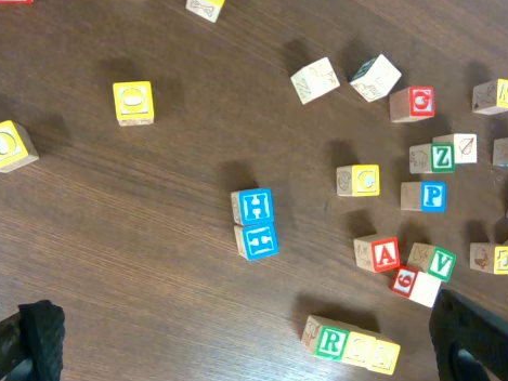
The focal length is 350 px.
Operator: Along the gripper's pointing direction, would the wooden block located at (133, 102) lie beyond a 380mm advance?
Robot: nope
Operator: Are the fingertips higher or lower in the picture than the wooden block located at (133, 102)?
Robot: lower
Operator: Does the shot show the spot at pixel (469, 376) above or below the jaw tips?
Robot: below
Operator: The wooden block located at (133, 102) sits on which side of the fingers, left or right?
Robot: left
